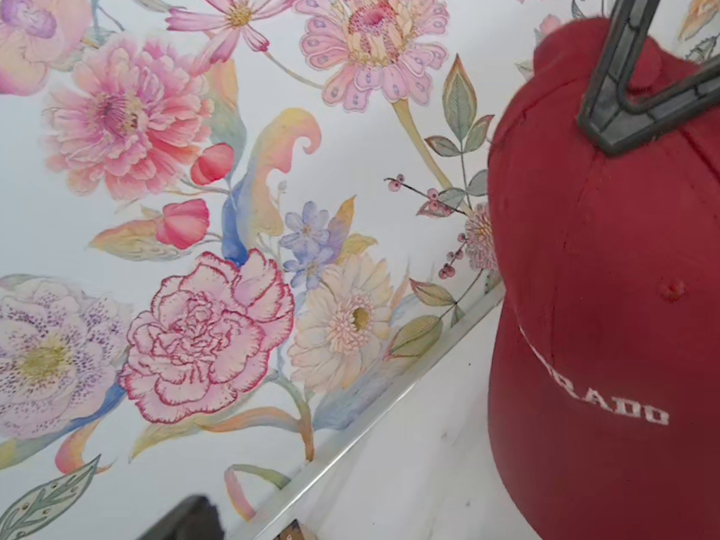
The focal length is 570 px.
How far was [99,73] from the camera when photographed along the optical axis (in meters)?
0.47

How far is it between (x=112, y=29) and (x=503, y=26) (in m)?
0.36

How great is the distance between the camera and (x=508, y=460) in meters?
0.26

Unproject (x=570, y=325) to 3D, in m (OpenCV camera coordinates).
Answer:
(0.068, 0.017, 0.178)

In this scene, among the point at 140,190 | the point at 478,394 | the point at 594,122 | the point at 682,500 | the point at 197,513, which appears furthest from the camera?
the point at 478,394

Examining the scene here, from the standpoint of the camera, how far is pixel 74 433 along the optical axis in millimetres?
552

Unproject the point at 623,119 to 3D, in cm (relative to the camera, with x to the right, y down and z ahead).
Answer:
(7.3, -3.9, 14.5)

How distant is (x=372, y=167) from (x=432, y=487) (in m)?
0.28

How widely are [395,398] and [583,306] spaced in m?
0.47

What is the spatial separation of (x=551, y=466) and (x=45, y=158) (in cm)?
41.3

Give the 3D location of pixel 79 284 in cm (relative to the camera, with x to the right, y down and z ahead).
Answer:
(-20.4, 0.6, 51.5)

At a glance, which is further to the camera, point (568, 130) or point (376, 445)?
point (376, 445)

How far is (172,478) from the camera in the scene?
597 mm

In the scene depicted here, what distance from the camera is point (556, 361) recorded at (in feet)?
0.64

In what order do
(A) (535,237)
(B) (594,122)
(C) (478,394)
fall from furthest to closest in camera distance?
(C) (478,394)
(A) (535,237)
(B) (594,122)

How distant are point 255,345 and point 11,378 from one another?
0.17m

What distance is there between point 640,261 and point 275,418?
1.661ft

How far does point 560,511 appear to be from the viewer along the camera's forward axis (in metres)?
0.23

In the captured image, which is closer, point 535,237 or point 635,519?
point 535,237

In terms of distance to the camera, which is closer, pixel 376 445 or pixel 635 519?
pixel 635 519

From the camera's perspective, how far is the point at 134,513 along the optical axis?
595mm

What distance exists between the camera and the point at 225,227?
0.54 meters

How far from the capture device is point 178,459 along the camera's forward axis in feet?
1.95
